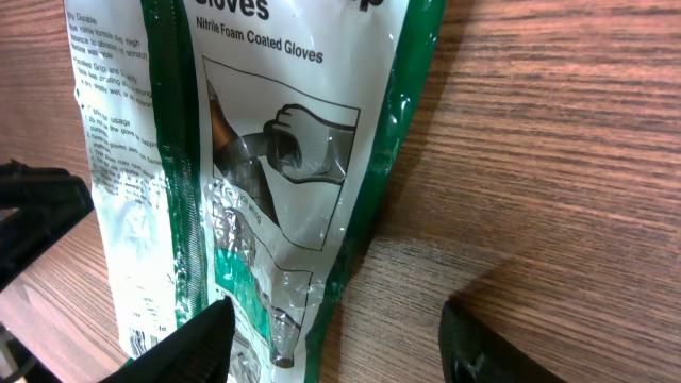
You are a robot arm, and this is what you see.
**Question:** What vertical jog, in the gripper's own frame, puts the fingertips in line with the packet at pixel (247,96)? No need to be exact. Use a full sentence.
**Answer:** The TCP, moving up or down in the gripper's own frame to center on the packet at pixel (247,96), needs to go 57 mm up.

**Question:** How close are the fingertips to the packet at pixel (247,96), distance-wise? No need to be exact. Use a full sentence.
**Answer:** The gap from the gripper tips to the packet at pixel (247,96) is around 63 mm.

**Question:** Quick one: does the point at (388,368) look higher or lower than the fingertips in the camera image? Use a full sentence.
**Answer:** In the camera image, the point at (388,368) appears lower than the fingertips.

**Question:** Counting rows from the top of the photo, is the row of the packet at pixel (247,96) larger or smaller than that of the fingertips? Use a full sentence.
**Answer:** The row number is smaller for the packet at pixel (247,96).

